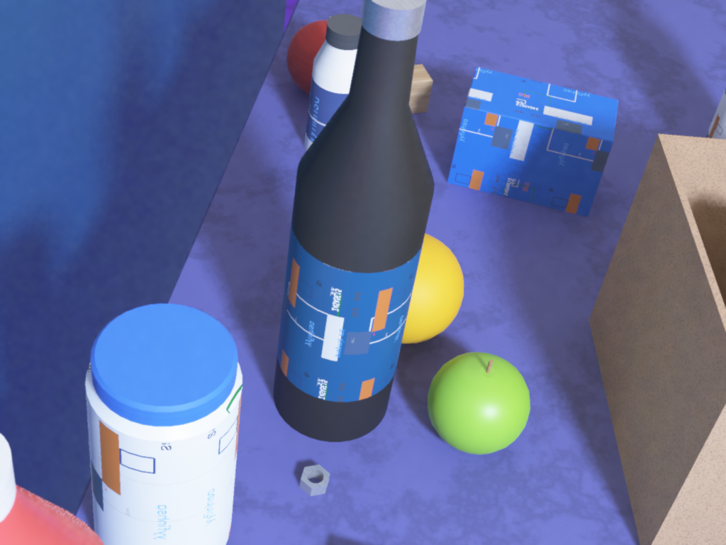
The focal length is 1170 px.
From the lens, the nut at pixel x=317, y=474 is about 72 centimeters away.
The z-distance from the camera to the bottle at pixel x=356, y=240 is 62 centimeters.
From the point at x=508, y=172 to the bottle at pixel x=356, y=240 it is 33 centimeters.
Of the box at pixel x=533, y=141 and the jar at pixel x=163, y=427, the one in front from the camera's view is the jar.
